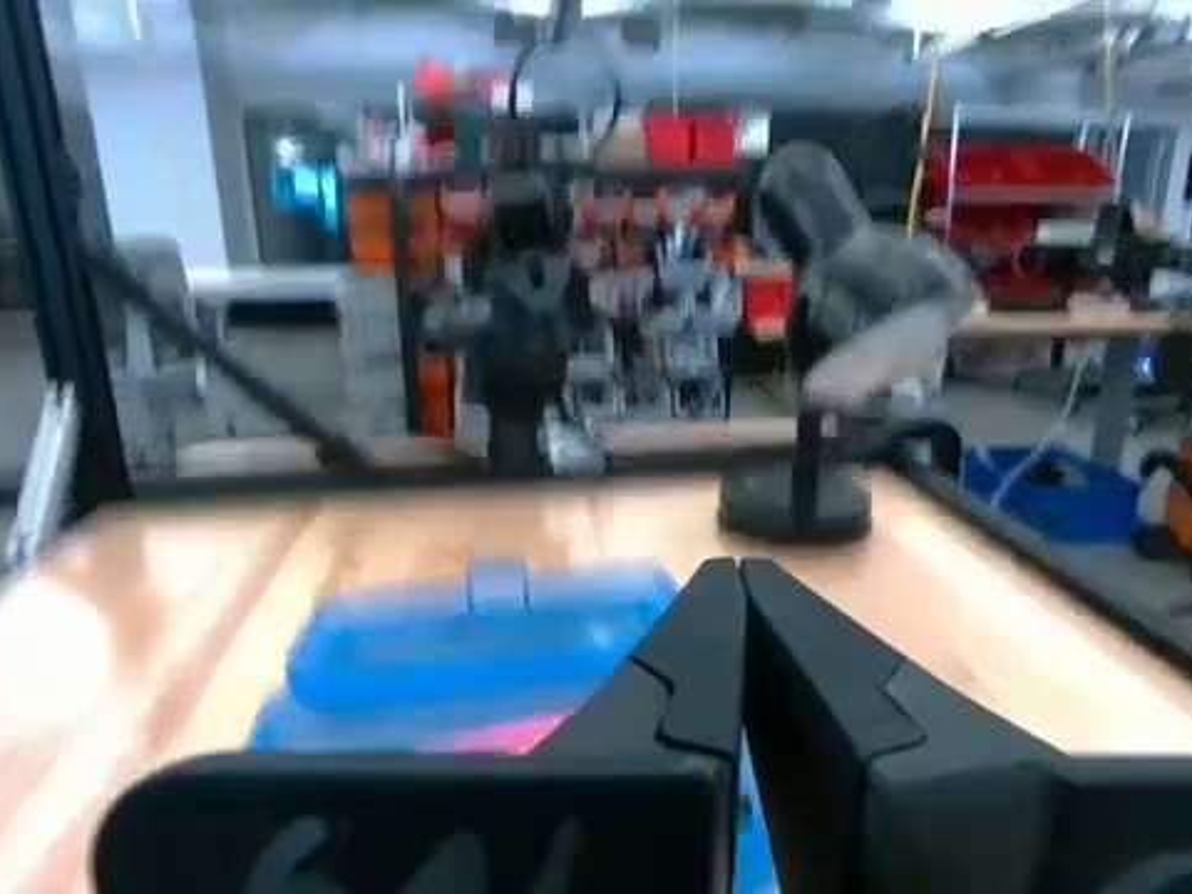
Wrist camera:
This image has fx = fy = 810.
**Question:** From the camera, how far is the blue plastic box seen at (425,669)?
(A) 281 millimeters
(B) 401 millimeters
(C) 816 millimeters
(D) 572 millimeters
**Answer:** (B) 401 millimeters

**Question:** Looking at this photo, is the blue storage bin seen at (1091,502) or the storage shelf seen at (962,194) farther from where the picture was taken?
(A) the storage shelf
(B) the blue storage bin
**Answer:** (A) the storage shelf

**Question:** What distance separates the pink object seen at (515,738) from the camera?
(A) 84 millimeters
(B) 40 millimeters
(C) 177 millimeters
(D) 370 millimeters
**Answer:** (D) 370 millimeters

